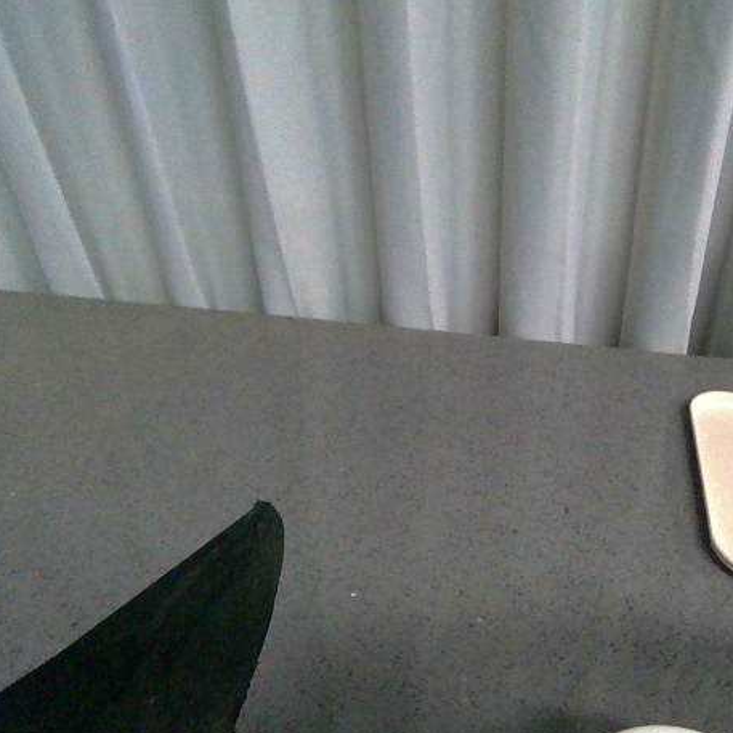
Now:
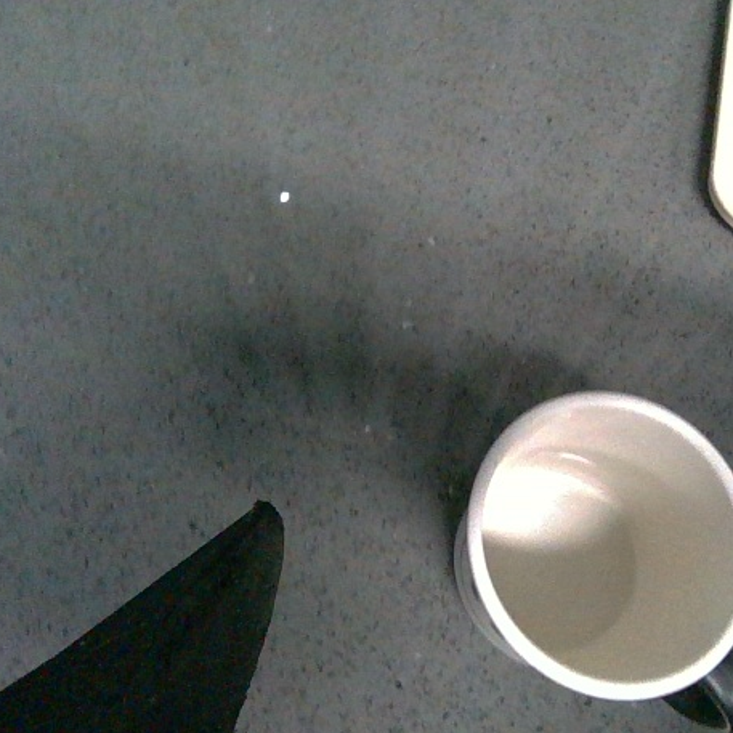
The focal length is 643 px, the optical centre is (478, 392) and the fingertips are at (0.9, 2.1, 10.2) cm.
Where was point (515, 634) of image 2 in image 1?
out of view
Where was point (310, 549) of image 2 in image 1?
out of view
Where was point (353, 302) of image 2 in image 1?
[415, 682]
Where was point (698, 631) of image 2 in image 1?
out of view
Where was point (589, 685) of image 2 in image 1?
out of view
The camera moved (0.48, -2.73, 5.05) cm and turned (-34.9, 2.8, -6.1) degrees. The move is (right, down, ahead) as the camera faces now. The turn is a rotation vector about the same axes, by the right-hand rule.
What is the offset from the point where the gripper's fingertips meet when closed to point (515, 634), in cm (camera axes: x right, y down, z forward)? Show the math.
Same point in image 1: out of view, so can't triangulate
Depth ≈ 17.4 cm
Right of the camera = (x - centre x) × depth / focal length = (515 - 478) × 17.4 / 643 = 1.0 cm
Down from the camera = (y - centre y) × depth / focal length = (634 - 392) × 17.4 / 643 = 6.5 cm
Offset = (right, down, depth) - fingertips = (1.0, 6.5, 17.4) - (0.9, 2.1, 10.2) = (0.1, 4.4, 7.2) cm
Between the fingers? no
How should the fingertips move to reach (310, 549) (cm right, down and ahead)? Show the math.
Same point in image 1: out of view, so can't triangulate
Depth ≈ 26.3 cm
Right of the camera = (x - centre x) × depth / focal length = (310 - 478) × 26.3 / 643 = -6.9 cm
Down from the camera = (y - centre y) × depth / focal length = (549 - 392) × 26.3 / 643 = 6.4 cm
Offset = (right, down, depth) - fingertips = (-6.9, 6.4, 26.3) - (0.9, 2.1, 10.2) = (-7.8, 4.3, 16.1) cm
Between the fingers? no
